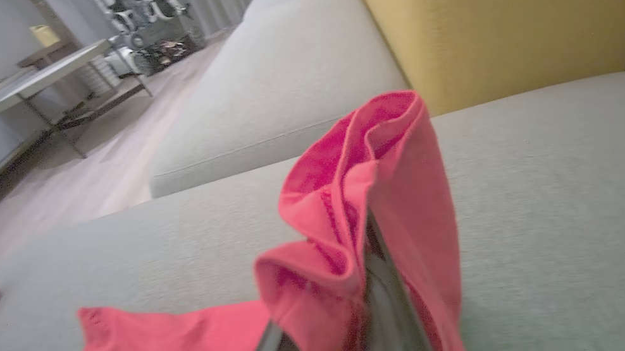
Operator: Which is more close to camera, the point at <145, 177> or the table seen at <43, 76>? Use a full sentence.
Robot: Between the point at <145, 177> and the table seen at <43, 76>, the one closer to the camera is the point at <145, 177>.
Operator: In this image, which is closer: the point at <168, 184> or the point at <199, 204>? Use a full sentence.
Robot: Out of the point at <168, 184> and the point at <199, 204>, closest to the camera is the point at <199, 204>.
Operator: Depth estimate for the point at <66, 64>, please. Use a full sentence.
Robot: From where the picture was taken, the point at <66, 64> is about 182.3 cm away.
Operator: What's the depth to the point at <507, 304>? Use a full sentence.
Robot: The camera is separated from the point at <507, 304> by 18.5 cm.
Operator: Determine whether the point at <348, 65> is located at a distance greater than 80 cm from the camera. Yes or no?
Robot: no
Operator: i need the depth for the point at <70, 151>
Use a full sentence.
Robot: The point at <70, 151> is at a depth of 219.4 cm.
